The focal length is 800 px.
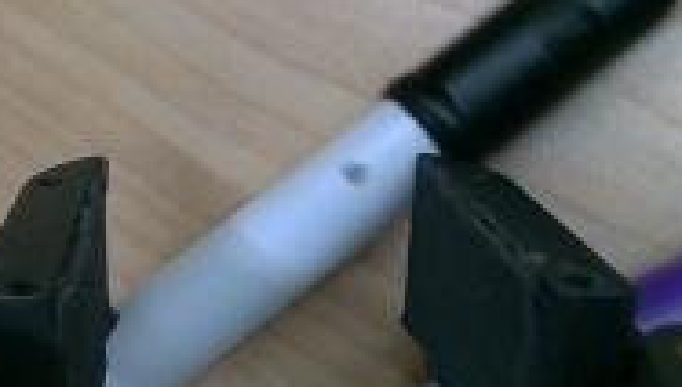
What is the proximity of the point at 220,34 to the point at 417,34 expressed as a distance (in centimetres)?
3.1

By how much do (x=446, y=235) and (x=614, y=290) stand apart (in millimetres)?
20

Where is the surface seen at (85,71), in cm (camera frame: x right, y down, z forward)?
(-4.1, -2.0, 12.3)

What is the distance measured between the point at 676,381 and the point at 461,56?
2.37 inches

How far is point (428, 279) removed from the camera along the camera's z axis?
0.091 m

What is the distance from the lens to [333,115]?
0.123 metres

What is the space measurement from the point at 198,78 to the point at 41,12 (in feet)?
0.096

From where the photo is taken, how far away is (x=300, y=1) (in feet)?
0.412

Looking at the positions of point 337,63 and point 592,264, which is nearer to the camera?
point 592,264

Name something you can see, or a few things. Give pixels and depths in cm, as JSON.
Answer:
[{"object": "black-capped marker", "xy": [552, 34], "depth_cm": 11.6}]

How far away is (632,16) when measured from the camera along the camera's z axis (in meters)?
0.118

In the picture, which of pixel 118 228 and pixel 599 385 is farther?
pixel 118 228

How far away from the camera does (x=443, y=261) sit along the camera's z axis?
8.8 cm

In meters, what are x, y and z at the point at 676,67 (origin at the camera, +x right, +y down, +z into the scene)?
(0.048, -0.019, 0.126)

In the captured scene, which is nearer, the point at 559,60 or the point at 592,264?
the point at 592,264

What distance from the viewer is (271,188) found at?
118 millimetres

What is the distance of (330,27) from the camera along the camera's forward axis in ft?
0.411

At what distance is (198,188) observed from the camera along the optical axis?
0.121 m
